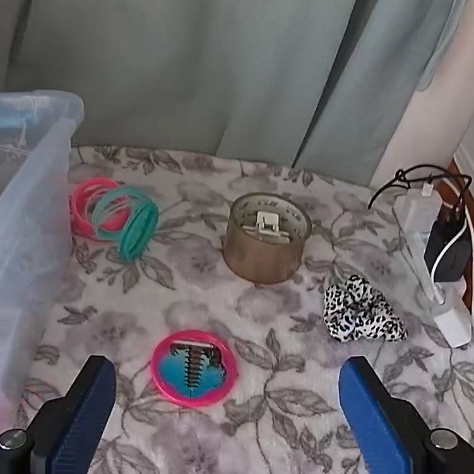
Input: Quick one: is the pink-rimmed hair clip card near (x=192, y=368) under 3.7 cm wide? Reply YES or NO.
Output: NO
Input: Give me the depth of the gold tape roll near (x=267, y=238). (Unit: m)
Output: 0.386 m
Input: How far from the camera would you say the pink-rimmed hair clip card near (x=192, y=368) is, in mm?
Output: 314 mm
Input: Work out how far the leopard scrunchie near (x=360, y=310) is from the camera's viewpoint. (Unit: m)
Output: 0.357 m
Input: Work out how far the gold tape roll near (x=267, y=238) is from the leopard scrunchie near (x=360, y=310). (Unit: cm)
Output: 11.6 cm
